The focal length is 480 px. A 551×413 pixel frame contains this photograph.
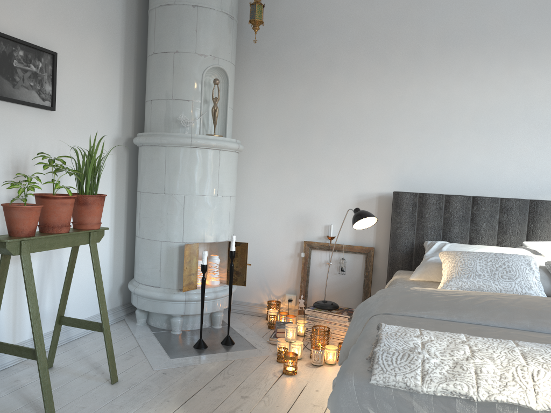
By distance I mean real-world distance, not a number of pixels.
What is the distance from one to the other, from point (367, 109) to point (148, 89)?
155cm

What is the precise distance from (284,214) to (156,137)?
1.14 metres

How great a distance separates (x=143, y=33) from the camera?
3.55m

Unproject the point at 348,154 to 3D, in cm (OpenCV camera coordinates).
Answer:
(54, -45, 351)

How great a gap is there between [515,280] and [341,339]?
1.14 metres

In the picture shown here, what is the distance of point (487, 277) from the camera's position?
2456 millimetres

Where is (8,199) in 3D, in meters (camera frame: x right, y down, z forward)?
(-1.42, -0.08, 2.53)

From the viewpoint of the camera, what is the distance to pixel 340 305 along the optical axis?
11.8 feet

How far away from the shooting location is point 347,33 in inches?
137

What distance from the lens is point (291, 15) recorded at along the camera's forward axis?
11.8 feet

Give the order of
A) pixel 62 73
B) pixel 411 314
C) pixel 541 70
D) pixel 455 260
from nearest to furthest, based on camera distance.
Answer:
pixel 411 314
pixel 455 260
pixel 62 73
pixel 541 70

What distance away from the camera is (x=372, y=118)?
3447 millimetres

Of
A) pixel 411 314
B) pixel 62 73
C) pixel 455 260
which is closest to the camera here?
pixel 411 314

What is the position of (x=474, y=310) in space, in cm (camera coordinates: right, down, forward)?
(82, 39, 197)

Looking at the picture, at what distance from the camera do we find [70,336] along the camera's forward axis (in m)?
2.99

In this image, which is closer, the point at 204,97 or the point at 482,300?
the point at 482,300

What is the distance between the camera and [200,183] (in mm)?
3156

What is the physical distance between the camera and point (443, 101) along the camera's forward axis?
3.29m

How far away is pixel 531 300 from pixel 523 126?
1.51 meters

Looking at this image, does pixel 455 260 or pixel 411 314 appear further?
pixel 455 260

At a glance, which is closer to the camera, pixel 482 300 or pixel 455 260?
pixel 482 300

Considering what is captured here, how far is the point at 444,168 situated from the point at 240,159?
1531mm

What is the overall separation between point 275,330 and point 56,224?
5.34 feet
